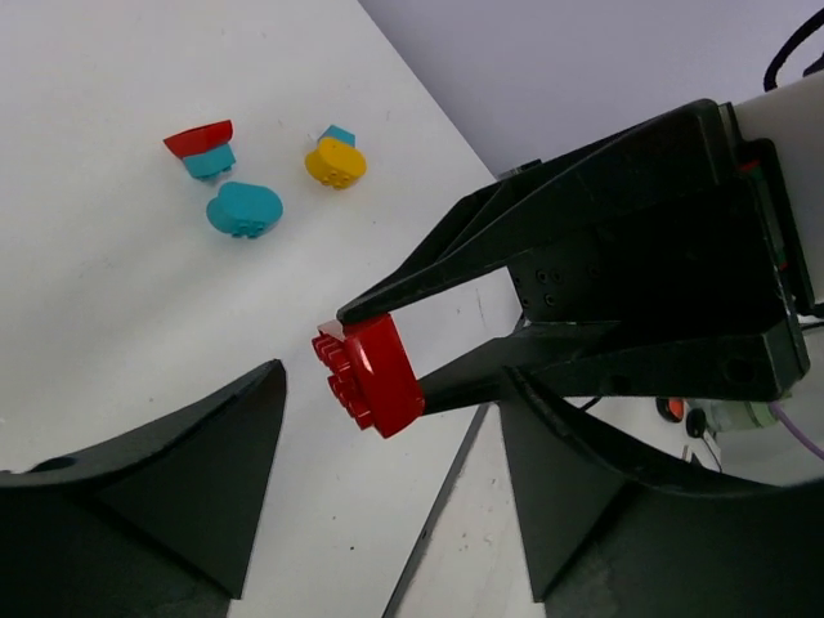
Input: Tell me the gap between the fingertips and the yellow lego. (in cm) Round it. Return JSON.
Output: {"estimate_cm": 45}
